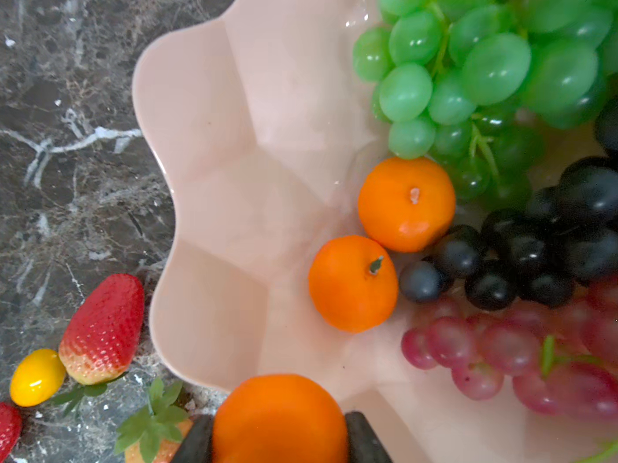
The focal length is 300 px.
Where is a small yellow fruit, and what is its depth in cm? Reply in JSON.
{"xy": [39, 372], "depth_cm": 17.7}
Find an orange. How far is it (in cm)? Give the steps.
Pixel: (280, 455)
Opposite edges: (212, 451), (347, 451)
Size in the image = 347 − 212 = 135 px
Actual size ≈ 3.6 cm
Depth = focal length × actual size ÷ size in the image = 300 × 3.6 ÷ 135 = 8.0 cm
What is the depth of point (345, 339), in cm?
14.8
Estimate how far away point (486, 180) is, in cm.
14.0
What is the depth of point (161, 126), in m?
0.119
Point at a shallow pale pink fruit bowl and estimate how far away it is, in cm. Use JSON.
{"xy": [262, 133], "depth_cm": 14.7}
